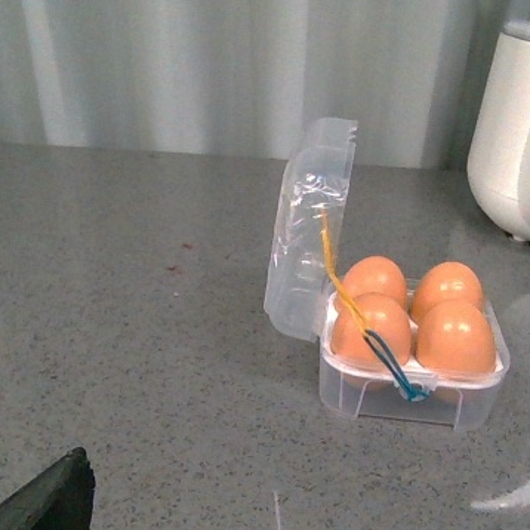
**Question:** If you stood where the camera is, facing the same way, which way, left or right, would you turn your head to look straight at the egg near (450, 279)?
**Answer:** right

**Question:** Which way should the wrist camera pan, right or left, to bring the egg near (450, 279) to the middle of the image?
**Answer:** right

